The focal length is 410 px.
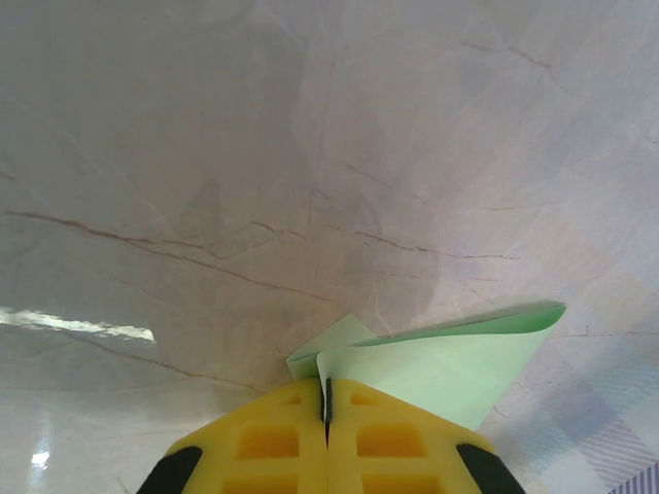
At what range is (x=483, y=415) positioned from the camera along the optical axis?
0.491 feet

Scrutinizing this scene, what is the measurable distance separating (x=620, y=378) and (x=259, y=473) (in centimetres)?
20.0

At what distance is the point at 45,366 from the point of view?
61 millimetres

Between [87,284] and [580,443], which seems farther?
[580,443]

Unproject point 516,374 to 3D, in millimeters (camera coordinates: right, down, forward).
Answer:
(64, 42, 133)

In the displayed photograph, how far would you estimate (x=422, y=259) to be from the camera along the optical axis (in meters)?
0.077

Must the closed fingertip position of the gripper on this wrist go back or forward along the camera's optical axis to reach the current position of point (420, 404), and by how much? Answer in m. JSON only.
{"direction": "forward", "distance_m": 0.027}

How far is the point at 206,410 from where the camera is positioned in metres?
0.084

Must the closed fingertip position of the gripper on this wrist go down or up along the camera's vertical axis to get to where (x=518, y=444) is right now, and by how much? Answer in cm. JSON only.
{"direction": "down", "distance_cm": 6.2}

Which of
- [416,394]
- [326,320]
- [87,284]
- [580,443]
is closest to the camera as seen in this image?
[87,284]

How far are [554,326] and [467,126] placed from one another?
86mm

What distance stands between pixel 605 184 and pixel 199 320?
85 millimetres

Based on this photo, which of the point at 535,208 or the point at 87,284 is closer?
the point at 87,284

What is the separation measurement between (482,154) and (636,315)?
0.120m

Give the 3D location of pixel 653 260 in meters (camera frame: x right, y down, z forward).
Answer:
(0.095, 0.004, 0.116)

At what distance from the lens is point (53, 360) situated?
2.41 inches

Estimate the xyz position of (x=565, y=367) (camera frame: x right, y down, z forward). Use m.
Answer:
(0.090, 0.045, 0.149)

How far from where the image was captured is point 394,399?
0.255 feet

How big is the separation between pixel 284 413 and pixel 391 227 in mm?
38

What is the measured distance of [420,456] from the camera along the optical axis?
0.062 meters

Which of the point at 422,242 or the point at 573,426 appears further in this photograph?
the point at 573,426

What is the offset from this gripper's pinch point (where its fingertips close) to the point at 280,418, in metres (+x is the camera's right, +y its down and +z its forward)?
(-0.008, -0.005, -0.022)

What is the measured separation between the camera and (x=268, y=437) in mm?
71

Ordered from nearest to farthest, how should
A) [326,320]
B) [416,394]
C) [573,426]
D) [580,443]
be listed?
[326,320] < [416,394] < [573,426] < [580,443]

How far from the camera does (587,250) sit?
98mm

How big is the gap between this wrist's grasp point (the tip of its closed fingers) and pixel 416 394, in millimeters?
33

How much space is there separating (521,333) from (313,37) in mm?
98
